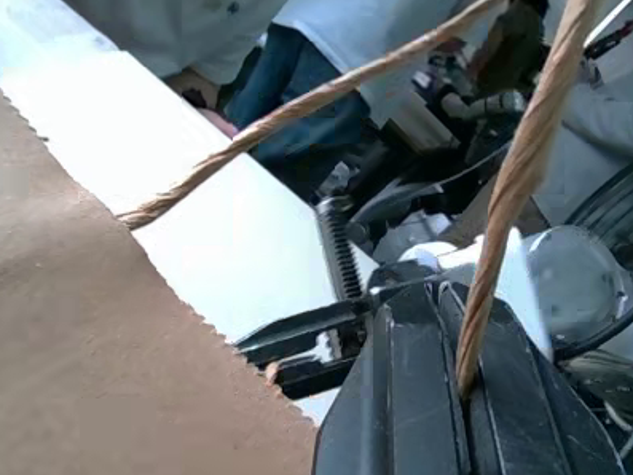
please estimate depth for the spot at x=342, y=472
In centimeters, please. Reply in plain English. 6.0 centimetres or so.
please estimate depth for the spot at x=619, y=317
In centimeters, please. Reply in plain English. 29.8 centimetres or so.
please estimate depth for the spot at x=581, y=303
In centimeters, please. Reply in plain English. 29.8 centimetres or so.
please estimate depth for the spot at x=281, y=214
In centimeters, please. Reply in plain English. 59.3 centimetres or so.
please estimate depth for the spot at x=343, y=259
In centimeters, please. Reply in plain English. 27.3 centimetres or so.
please estimate depth for the spot at x=13, y=66
In centimeters, please. Reply in plain English. 46.6 centimetres or so.
Range to the spot at x=598, y=265 in centimeters? Reply in plain English. The camera is 30.6 centimetres from the spot at x=598, y=265.
How far is the spot at x=342, y=472 located from the spot at x=343, y=259 in centimeters? Reply in plain English. ~21.4 centimetres
